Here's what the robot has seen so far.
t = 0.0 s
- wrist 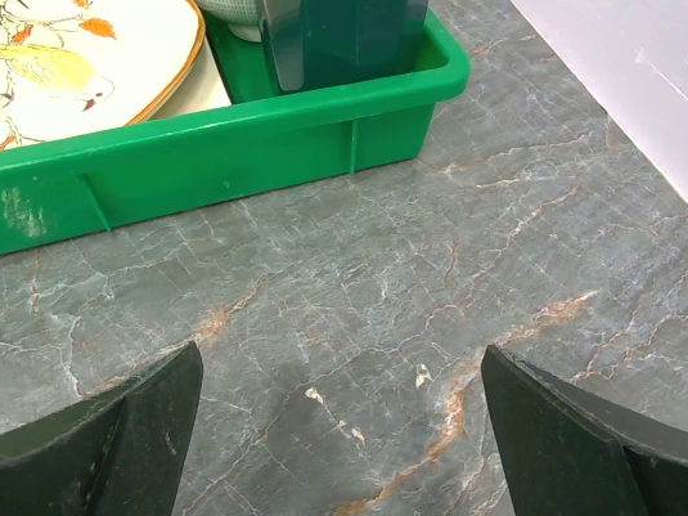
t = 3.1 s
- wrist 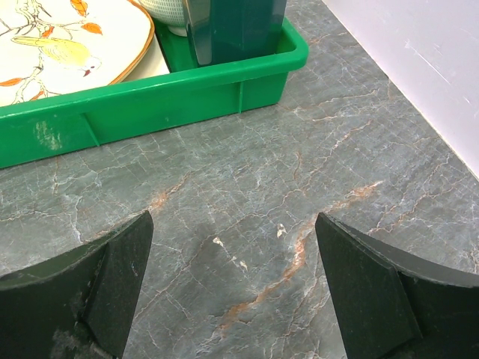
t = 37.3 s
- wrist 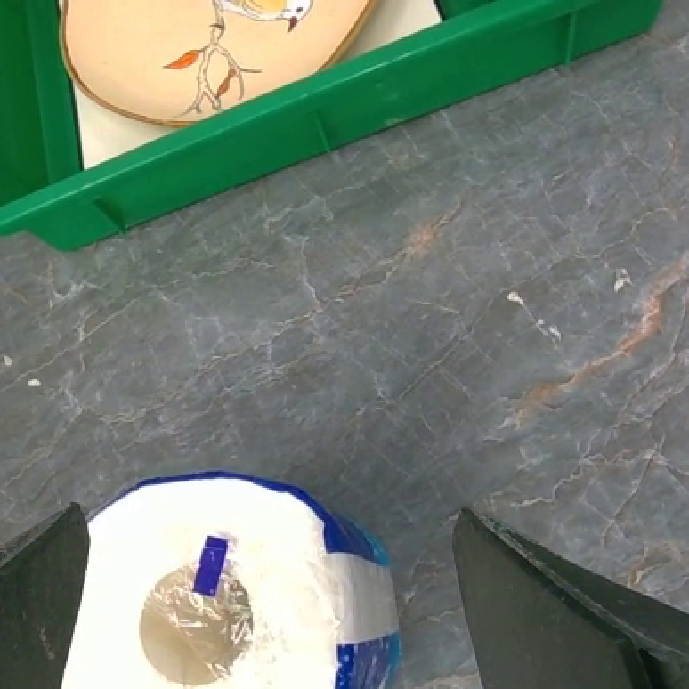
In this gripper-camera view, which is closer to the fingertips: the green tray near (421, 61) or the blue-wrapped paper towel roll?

blue-wrapped paper towel roll

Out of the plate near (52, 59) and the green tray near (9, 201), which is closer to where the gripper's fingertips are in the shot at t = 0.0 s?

green tray

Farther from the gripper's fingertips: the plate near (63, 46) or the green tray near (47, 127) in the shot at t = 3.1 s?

plate

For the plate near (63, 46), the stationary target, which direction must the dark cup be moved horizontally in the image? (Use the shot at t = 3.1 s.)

left

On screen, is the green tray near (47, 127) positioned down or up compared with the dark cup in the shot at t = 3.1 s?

down

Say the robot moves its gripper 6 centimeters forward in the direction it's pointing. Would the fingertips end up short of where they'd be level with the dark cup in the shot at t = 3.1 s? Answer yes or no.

yes

